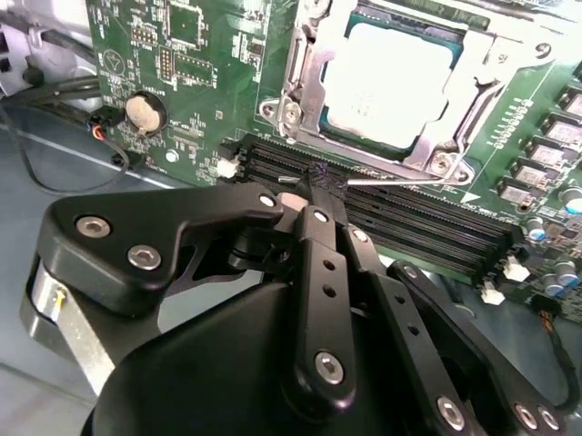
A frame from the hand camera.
Query: At what distance from the camera does the silvery cpu cover at x=305, y=74 appear? (in centimeters) Answer in a sentence.
Result: Relative to the camera, the silvery cpu cover at x=305, y=74 sits at a depth of 15.0cm.
Query: At what distance from the camera does the coin battery at x=144, y=111 appear? (in centimeters) Answer in a sentence.
Result: Relative to the camera, the coin battery at x=144, y=111 sits at a depth of 18.7cm.
Query: At what distance from the camera does the spot at x=453, y=391 appear? (in centimeters) Answer in a sentence.
Result: Relative to the camera, the spot at x=453, y=391 sits at a depth of 7.0cm.
Query: At what distance from the camera does the thin metal locking lever at x=382, y=183 appear? (in centimeters) Answer in a sentence.
Result: Relative to the camera, the thin metal locking lever at x=382, y=183 sits at a depth of 17.4cm.
Query: At what distance from the camera does the spot at x=141, y=288 appear? (in centimeters) Answer in a sentence.
Result: Relative to the camera, the spot at x=141, y=288 sits at a depth of 6.6cm.
